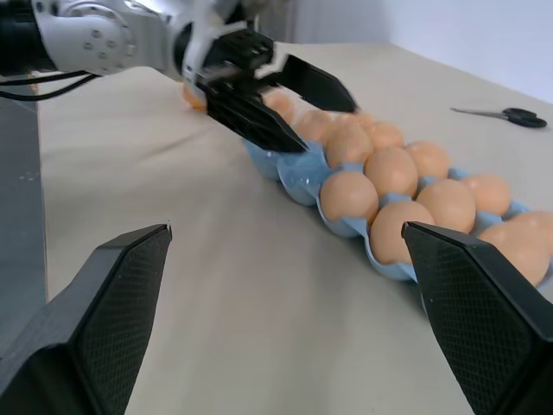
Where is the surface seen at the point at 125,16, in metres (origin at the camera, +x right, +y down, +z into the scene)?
(-0.104, -0.136, 0.243)

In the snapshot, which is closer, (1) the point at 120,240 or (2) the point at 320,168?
(1) the point at 120,240

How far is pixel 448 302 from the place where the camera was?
0.259 feet

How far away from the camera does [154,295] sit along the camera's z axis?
3.49 inches

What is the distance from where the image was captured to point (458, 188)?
0.251 meters

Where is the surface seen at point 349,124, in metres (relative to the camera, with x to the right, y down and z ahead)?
(0.071, -0.073, 0.306)

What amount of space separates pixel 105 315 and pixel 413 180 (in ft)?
0.834

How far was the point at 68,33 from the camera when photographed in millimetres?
237

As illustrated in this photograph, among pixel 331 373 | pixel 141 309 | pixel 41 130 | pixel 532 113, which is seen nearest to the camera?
pixel 141 309

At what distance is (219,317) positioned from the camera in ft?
0.655

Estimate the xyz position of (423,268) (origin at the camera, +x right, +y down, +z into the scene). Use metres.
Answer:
(0.042, 0.017, 0.092)

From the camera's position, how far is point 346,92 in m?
0.272

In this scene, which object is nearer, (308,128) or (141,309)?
(141,309)

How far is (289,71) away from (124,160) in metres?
0.177

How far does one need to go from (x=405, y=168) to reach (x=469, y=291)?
0.701ft

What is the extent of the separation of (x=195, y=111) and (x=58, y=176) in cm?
18.7

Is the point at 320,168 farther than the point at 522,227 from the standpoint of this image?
Yes

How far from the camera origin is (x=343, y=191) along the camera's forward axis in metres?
0.246

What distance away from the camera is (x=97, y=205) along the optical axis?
0.895 feet

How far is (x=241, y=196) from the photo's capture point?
299 mm

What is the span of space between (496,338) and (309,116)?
29.2 centimetres

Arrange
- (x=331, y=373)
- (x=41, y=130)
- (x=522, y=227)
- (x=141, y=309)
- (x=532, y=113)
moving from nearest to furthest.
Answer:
(x=141, y=309), (x=331, y=373), (x=522, y=227), (x=41, y=130), (x=532, y=113)
